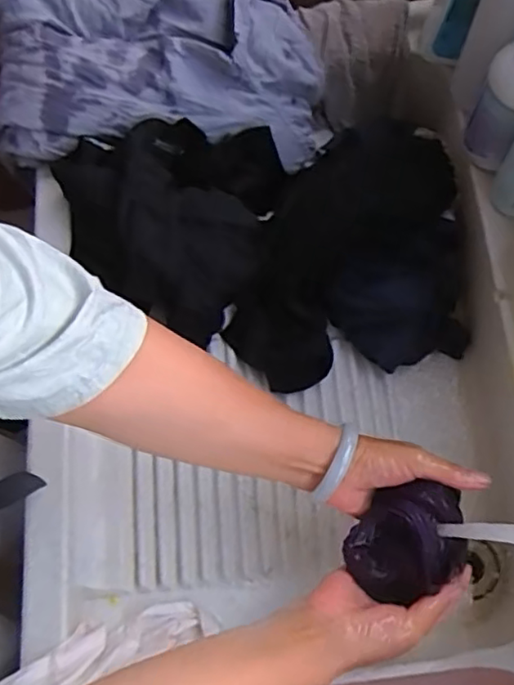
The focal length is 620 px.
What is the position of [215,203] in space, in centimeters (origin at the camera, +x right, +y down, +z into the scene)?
(-4.0, -13.8, 64.2)

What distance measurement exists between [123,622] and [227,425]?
0.879 ft

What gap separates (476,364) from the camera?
0.715 meters

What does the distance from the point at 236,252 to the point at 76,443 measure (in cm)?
24.5

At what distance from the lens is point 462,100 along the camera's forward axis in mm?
748

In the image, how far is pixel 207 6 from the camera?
0.710 meters

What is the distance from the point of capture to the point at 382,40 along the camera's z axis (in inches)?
30.43

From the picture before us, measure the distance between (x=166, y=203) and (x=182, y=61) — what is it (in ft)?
0.560

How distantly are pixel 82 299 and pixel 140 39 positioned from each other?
44.4cm

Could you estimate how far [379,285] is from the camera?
2.209 ft

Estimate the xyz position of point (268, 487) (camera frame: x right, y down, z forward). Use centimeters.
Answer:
(1.3, 15.3, 64.6)

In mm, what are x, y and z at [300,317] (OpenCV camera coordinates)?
(49, -26, 675)

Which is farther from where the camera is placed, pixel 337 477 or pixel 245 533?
pixel 245 533

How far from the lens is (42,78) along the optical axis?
0.676 metres

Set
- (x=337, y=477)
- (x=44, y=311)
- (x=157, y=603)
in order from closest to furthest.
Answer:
(x=44, y=311) < (x=337, y=477) < (x=157, y=603)

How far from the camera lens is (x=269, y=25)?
715 mm

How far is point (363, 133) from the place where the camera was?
0.801m

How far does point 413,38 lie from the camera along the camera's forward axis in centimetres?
79.8

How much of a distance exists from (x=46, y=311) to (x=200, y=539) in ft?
1.125

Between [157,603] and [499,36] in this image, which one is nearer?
[157,603]

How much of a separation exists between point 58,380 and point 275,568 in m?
0.341

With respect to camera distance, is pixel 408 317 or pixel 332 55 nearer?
pixel 408 317

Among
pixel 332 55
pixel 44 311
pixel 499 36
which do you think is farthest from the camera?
pixel 332 55
